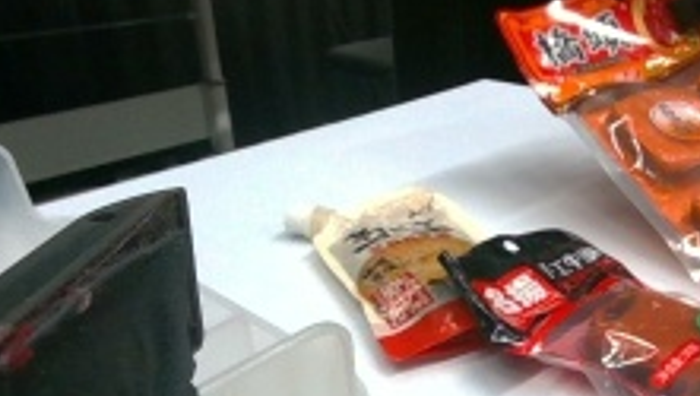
larger camera distance point x=191, y=99 or point x=568, y=223 = point x=191, y=99
point x=125, y=378 distance from viewpoint (mm) = 78
depth reading for point x=61, y=55 (mm) = 1941
viewer distance to point x=334, y=340 (mm) = 165
point x=562, y=153 distance from viewpoint (mm) = 531
